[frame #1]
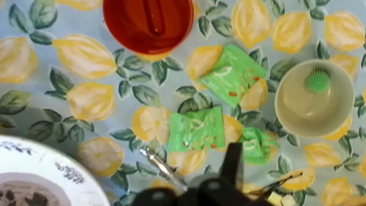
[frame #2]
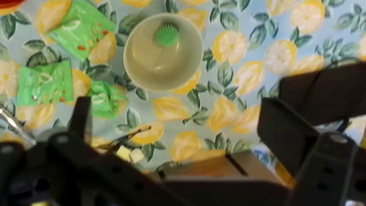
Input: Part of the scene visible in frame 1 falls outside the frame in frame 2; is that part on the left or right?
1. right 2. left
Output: 2. left
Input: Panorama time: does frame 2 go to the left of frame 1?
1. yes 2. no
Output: 2. no
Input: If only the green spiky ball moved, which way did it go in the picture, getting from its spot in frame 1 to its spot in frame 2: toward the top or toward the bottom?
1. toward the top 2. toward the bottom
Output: 1. toward the top
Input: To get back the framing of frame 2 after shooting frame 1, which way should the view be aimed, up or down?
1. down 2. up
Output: 1. down
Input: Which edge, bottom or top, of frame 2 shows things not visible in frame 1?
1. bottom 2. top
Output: 1. bottom
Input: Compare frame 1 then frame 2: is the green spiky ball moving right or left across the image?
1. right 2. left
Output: 2. left
